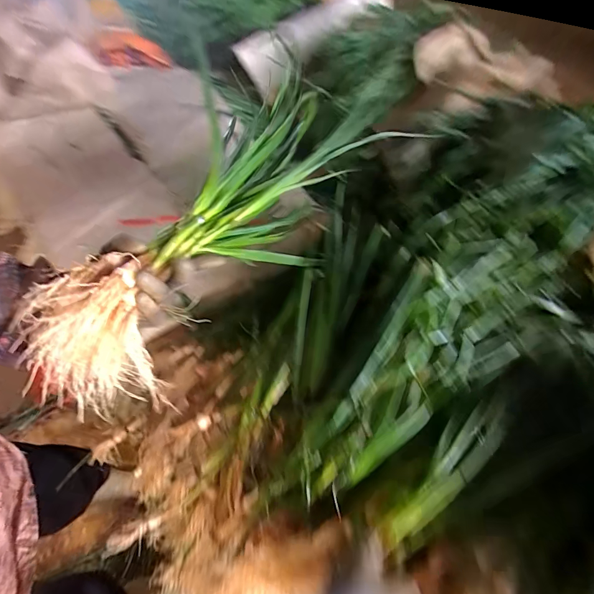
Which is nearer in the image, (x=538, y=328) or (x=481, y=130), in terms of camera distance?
(x=538, y=328)

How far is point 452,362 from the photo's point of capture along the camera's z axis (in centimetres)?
48.7

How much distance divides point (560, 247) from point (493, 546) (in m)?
0.493

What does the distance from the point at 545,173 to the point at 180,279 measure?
2.125 feet

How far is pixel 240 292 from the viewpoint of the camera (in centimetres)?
68.8

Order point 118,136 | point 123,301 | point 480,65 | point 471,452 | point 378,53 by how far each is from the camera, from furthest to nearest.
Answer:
point 118,136, point 480,65, point 378,53, point 471,452, point 123,301

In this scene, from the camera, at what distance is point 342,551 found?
404 millimetres

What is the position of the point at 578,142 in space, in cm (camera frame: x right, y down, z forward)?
(50.6, -27.8, 63.4)

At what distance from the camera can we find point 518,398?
1.571 ft

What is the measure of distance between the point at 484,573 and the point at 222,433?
1.185ft

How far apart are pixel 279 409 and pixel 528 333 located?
15.30 inches

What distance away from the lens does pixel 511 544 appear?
0.423m

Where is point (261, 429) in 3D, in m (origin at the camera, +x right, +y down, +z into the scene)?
(-0.050, 0.186, 0.490)

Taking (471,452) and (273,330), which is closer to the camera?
(471,452)

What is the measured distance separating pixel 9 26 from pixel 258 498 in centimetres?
102.9

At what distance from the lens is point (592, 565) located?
39.6cm

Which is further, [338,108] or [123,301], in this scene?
[338,108]

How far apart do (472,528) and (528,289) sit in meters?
0.376

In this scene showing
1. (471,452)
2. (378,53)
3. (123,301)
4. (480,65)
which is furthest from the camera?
(480,65)

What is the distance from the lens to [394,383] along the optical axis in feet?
1.496

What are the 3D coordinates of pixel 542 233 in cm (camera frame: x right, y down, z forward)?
(44.0, -11.4, 63.4)

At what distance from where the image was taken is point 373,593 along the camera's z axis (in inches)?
12.45

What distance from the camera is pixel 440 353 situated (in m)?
0.485
